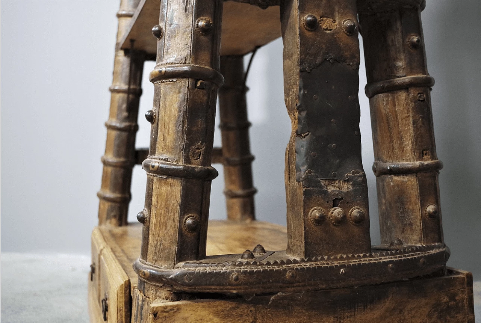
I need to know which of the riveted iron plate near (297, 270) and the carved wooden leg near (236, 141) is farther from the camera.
carved wooden leg
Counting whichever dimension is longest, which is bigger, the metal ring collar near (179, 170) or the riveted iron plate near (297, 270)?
riveted iron plate
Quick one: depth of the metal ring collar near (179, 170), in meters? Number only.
0.939
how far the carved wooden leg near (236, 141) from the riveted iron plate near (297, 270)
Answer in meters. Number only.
0.746
